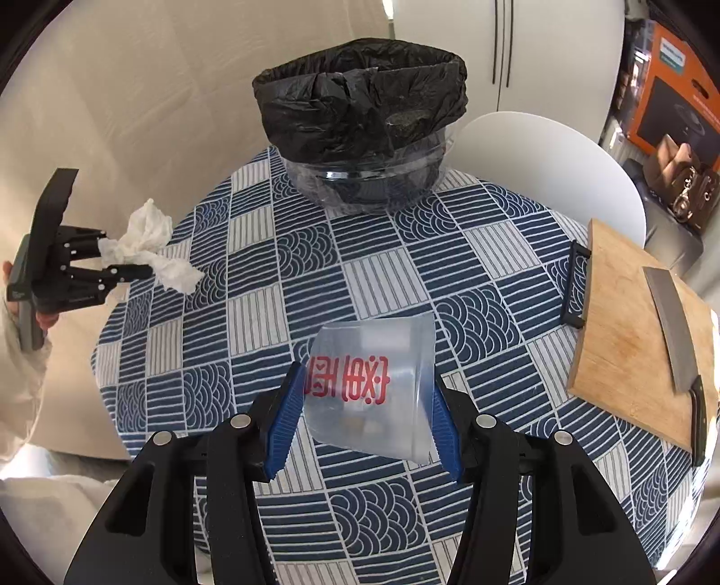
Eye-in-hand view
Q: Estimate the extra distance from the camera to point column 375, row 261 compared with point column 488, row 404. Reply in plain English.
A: by 9.0 cm
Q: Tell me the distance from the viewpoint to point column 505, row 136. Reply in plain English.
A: The camera is 38.2 cm from point column 505, row 136.
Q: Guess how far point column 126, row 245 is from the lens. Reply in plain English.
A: Looks like 21.4 cm.
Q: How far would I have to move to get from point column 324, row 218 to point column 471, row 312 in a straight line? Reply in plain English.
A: About 21.7 cm, straight-line.
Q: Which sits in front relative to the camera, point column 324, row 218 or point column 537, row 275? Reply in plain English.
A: Point column 537, row 275.
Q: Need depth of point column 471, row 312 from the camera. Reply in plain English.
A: It's roughly 26.0 cm from the lens.
